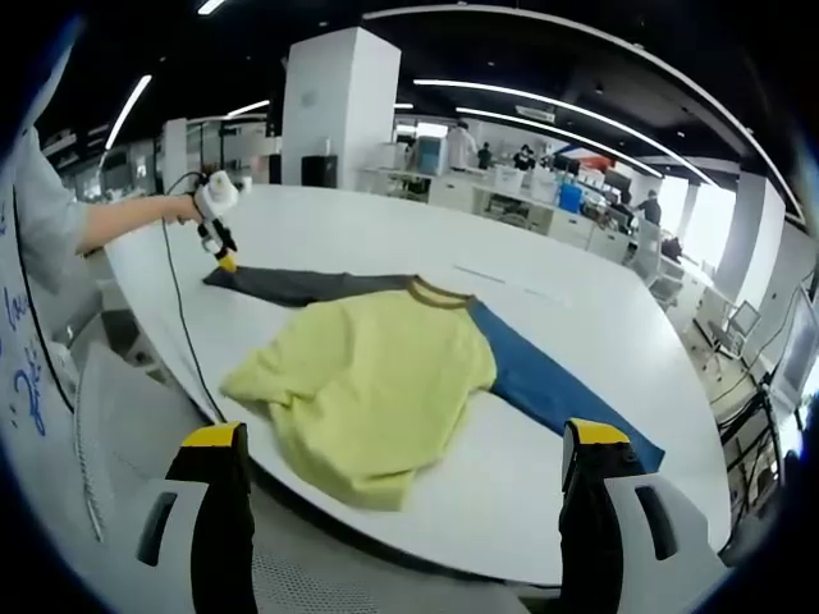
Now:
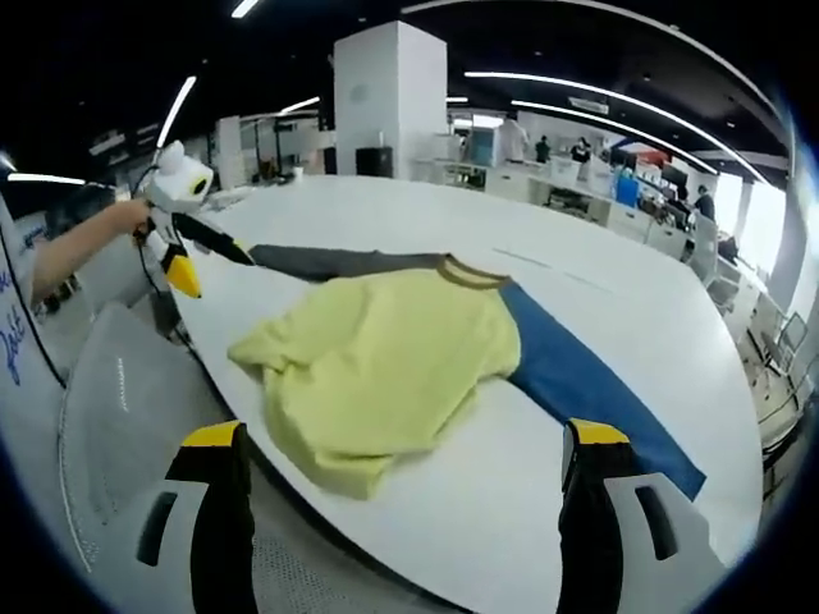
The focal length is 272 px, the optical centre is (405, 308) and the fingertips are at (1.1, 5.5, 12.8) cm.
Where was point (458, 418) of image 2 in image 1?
[457, 431]
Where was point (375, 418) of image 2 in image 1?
[390, 440]
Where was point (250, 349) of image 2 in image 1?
[247, 384]
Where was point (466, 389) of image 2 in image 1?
[459, 405]
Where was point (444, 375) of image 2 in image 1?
[436, 394]
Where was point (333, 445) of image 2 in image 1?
[363, 470]
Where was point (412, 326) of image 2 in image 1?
[398, 350]
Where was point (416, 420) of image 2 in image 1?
[425, 437]
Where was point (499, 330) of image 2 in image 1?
[474, 347]
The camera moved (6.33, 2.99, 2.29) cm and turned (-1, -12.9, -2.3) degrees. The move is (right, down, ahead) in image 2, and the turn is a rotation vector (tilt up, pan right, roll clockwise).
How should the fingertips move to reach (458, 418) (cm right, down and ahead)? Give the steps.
Same point in image 1: (457, 431)
Lens distortion: small
Corrected for the turn = (457, 431) rotated by (1, 12.9, 2.3) degrees = (518, 437)
Shift in x = 518 - 458 = 60 px
Pixels from centre = 518 - 405 = 113 px
Depth = (focal length * move right - pixels from centre * move ahead) / shift = (272 * 6.33 - 113 * 2.29) / 60 = (1721.76 - 258.77) / 60 = 1462.99 / 60 = 24.4 cm
Right of the camera ~ 5.2 cm
Down from the camera ~ 10.6 cm
Offset = (right, down, depth) - fingertips = (5.2, 10.6, 24.4) - (1.1, 5.5, 12.8) = (4.1, 5.1, 11.6) cm
Would the fingertips close on that exact spot? no
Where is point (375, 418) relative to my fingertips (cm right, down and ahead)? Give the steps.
Same point in image 1: (390, 440)
Lens distortion: small
Corrected for the turn = (390, 440) rotated by (1, 12.9, 2.3) degrees = (446, 436)
Shift in x = 446 - 375 = 71 px
Pixels from centre = 446 - 405 = 41 px
Depth = (focal length * move right - pixels from centre * move ahead) / shift = (272 * 6.33 - 41 * 2.29) / 71 = (1721.76 - 93.89) / 71 = 1627.87 / 71 = 22.9 cm
Right of the camera ~ -2.7 cm
Down from the camera ~ 10.0 cm
Offset = (right, down, depth) - fingertips = (-2.7, 10.0, 22.9) - (1.1, 5.5, 12.8) = (-3.8, 4.5, 10.1) cm
Would the fingertips close on that exact spot? no
